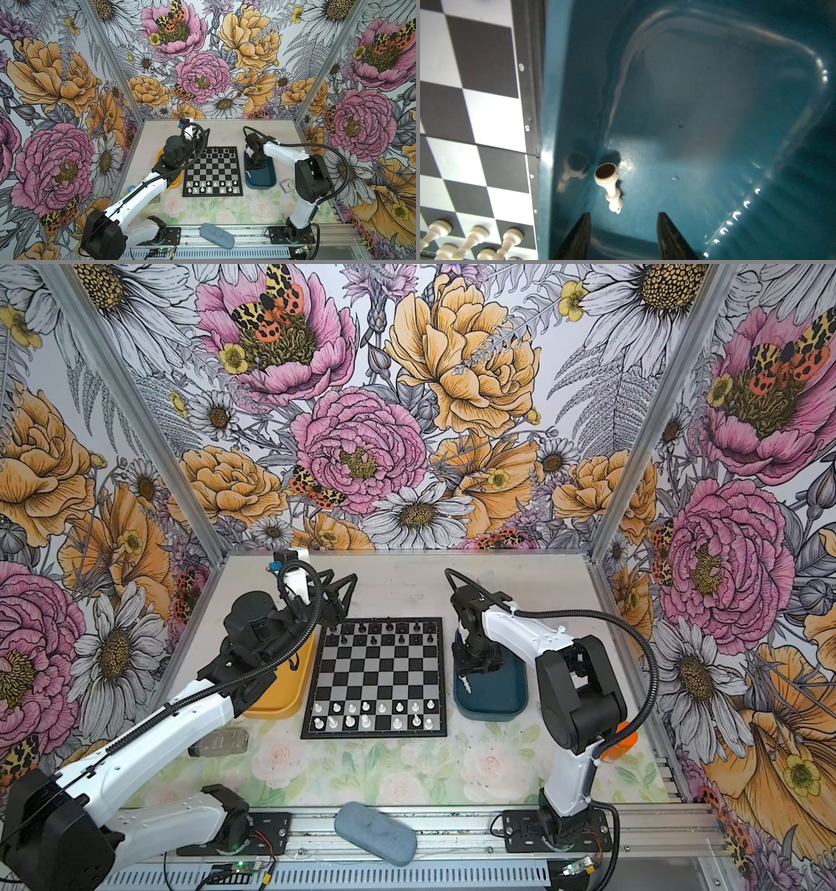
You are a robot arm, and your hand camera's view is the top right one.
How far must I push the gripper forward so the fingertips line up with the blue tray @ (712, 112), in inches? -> 1.5
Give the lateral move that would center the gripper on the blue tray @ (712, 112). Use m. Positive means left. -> -0.065
